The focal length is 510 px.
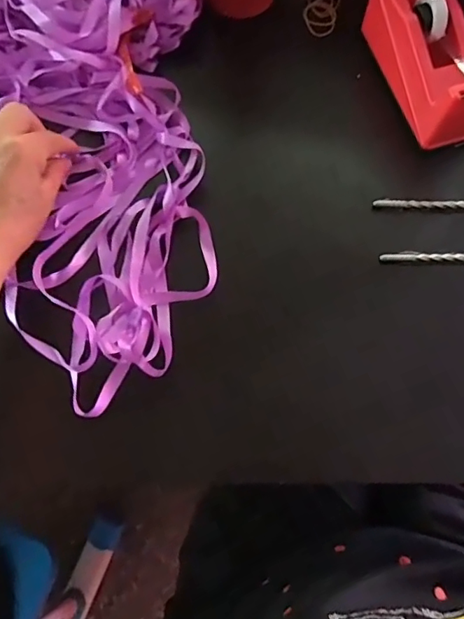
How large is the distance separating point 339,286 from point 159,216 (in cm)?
20.7

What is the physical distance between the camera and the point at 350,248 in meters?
0.503

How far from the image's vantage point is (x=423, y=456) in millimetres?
477

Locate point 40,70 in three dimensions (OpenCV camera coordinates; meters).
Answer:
(-0.168, -0.210, 0.436)

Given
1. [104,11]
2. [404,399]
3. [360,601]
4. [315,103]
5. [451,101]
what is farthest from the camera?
[315,103]

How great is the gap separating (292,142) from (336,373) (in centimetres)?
26.6

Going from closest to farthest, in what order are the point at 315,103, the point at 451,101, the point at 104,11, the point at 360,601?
the point at 360,601 < the point at 451,101 < the point at 104,11 < the point at 315,103

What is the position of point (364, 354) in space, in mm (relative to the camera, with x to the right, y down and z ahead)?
(134, 44, 509)

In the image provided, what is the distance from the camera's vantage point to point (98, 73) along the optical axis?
43.5 cm

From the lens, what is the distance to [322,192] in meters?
0.532

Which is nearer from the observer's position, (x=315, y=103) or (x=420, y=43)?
(x=420, y=43)

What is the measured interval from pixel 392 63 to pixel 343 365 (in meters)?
0.296

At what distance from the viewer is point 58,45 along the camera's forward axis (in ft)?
1.370

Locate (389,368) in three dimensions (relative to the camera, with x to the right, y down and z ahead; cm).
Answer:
(15.5, 5.7, 49.6)

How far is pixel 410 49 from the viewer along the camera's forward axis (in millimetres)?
407

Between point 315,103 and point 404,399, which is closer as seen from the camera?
point 404,399

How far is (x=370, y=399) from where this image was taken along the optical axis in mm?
509

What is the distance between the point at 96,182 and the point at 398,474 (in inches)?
15.17

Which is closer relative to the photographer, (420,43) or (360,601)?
(360,601)

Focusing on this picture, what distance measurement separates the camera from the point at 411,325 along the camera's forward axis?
476mm

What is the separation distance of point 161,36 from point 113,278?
244 mm

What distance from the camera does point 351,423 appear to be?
0.523m

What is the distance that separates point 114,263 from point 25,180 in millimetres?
91
